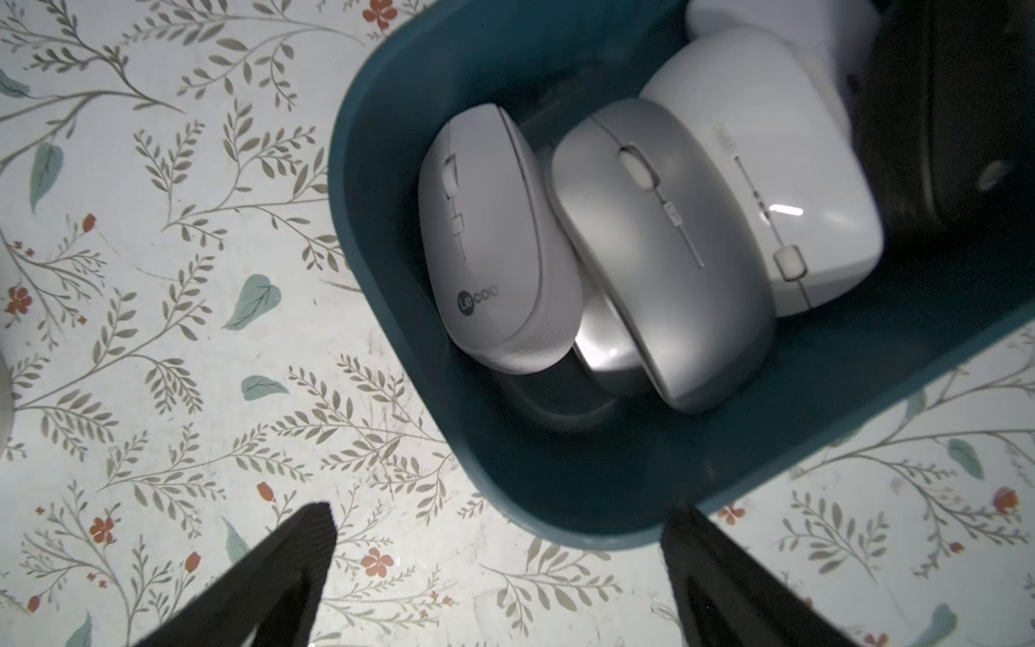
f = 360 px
**How wide does the silver mouse at x=644, y=203 measure? Answer in a sentence.**
To grasp the silver mouse at x=644, y=203, the gripper must open about 5.7 cm.

**teleop here, will the white mouse at x=497, y=248 fit between the pads at 10 cm open?**
Yes

**Give an estimate of the overall length of the silver mouse at x=644, y=203. Answer in a sentence.**
The physical length of the silver mouse at x=644, y=203 comes to roughly 10.7 cm.

